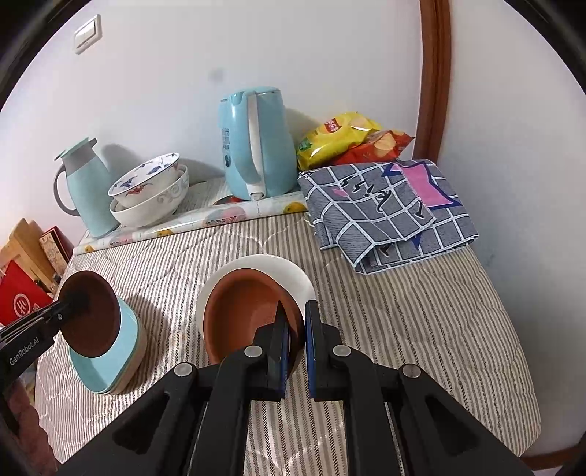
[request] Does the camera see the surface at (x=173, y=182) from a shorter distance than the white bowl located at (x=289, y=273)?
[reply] No
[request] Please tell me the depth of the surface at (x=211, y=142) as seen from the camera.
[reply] Looks like 455mm.
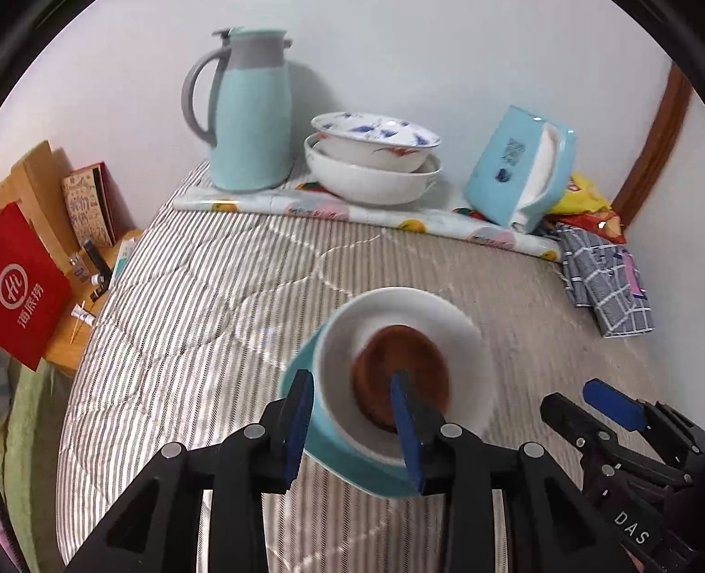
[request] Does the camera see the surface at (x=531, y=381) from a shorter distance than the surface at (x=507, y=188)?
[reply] Yes
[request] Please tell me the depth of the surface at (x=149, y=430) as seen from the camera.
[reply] Looks like 167mm.
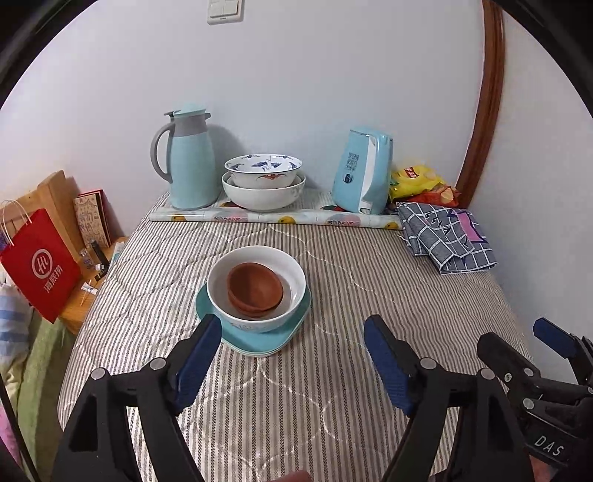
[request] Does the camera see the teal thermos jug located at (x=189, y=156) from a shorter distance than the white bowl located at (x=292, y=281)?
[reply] No
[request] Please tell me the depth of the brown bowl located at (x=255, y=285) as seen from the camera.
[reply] Looks like 294mm.
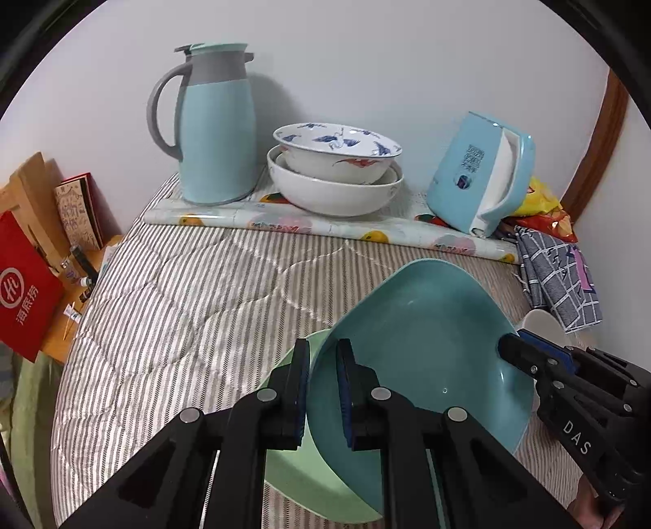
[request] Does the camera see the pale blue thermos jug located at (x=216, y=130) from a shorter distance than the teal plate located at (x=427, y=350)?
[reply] No
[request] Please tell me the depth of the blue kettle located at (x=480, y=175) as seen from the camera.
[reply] Looks like 292mm.
